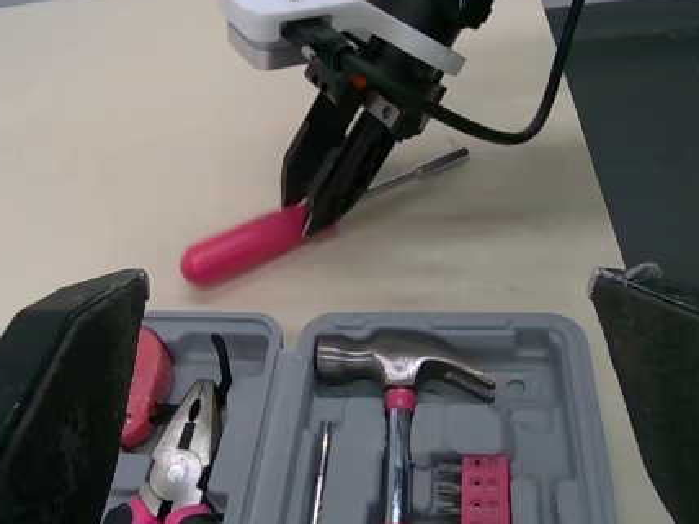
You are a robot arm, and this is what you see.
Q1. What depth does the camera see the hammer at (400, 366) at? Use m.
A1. Looks like 0.265 meters.

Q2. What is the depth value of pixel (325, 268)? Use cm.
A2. That's 32.6 centimeters.

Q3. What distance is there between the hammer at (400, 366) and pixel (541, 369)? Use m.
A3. Just about 0.056 meters.

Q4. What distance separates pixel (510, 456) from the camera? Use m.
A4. It's 0.237 meters away.

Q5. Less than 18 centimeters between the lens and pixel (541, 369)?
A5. No

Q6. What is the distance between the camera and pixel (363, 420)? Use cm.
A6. I'd estimate 25.6 centimeters.

